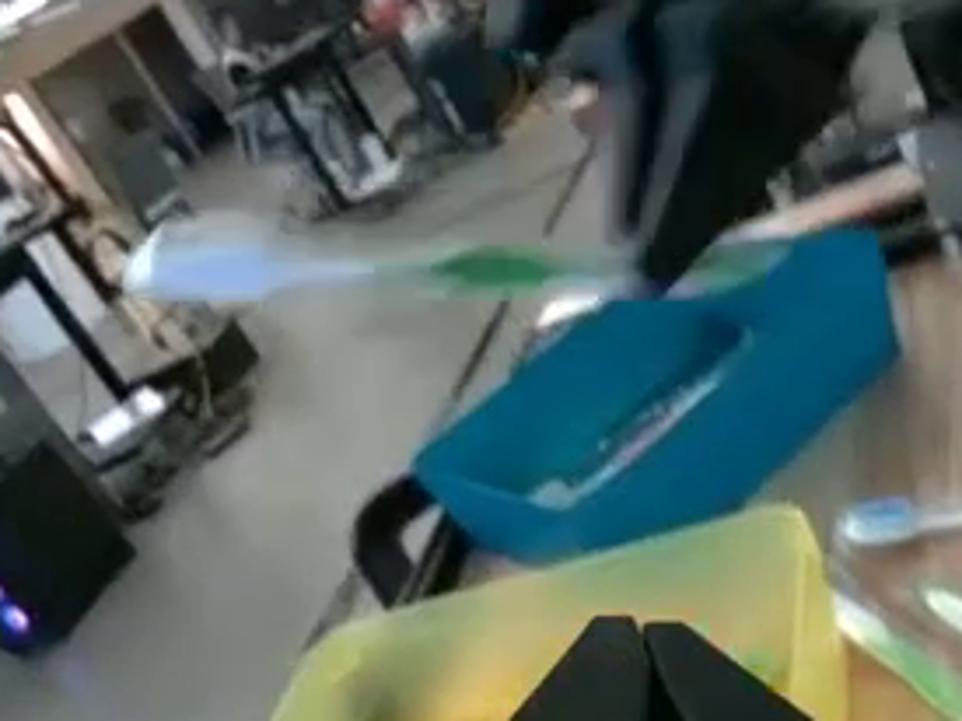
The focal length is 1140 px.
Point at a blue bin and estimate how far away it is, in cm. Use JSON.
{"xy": [631, 460], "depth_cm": 57.5}
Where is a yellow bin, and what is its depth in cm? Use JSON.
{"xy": [414, 680], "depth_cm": 57.2}
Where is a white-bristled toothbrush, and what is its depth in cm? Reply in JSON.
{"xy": [886, 519], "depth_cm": 53.0}
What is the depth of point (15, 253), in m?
4.074
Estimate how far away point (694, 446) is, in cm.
59.6
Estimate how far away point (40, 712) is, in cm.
324.3
